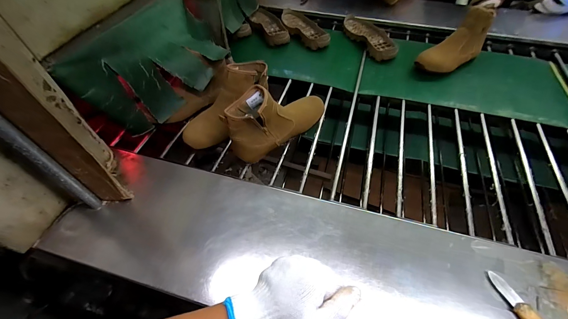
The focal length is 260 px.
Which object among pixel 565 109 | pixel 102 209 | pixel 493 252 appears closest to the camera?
pixel 493 252

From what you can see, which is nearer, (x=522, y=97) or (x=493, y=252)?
(x=493, y=252)

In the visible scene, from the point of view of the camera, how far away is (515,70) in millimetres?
827

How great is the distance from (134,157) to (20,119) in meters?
0.252

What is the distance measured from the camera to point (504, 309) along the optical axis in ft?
1.291

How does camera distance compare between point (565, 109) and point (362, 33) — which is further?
point (362, 33)

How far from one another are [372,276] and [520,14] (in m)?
1.204

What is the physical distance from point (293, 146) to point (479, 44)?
26.29 inches

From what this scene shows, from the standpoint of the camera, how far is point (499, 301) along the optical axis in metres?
0.401

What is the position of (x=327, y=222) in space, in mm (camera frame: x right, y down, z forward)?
(83, 118, 485)

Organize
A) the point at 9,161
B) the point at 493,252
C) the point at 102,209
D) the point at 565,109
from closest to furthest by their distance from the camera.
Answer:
the point at 9,161, the point at 493,252, the point at 102,209, the point at 565,109

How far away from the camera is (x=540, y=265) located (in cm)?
43.6

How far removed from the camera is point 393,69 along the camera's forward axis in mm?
839

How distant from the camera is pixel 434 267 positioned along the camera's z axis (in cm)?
43.9

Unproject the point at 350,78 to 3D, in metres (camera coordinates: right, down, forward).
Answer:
(0.208, -0.253, 0.806)

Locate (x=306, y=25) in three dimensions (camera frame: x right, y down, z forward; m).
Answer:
(0.084, -0.505, 0.970)

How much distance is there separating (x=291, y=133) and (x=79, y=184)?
42.2 cm

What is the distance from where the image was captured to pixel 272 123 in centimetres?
56.9

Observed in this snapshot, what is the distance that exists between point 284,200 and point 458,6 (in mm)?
1255

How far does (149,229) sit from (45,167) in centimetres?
20.3

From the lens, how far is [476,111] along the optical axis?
72.3 centimetres

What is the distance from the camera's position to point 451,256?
44.7 cm

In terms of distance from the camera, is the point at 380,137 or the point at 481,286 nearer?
the point at 481,286
